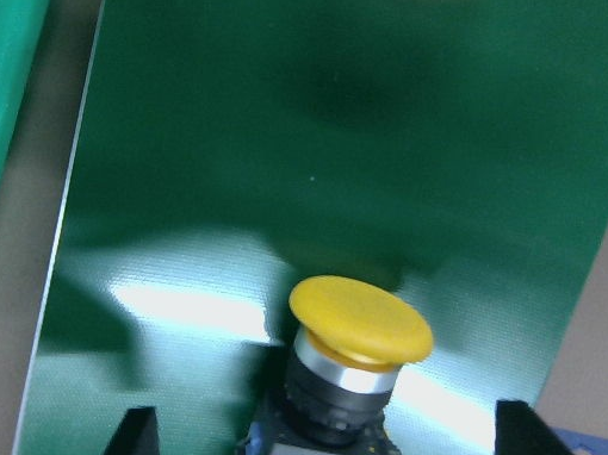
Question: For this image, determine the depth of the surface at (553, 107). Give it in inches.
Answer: 6.1 inches from the camera.

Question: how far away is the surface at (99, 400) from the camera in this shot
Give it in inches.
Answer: It's roughly 6.1 inches from the lens.

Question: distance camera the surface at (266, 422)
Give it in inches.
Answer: That's 5.8 inches.

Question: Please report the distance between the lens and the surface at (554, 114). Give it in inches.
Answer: It's 6.1 inches away.

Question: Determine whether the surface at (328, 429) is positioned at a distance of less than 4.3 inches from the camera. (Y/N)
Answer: N

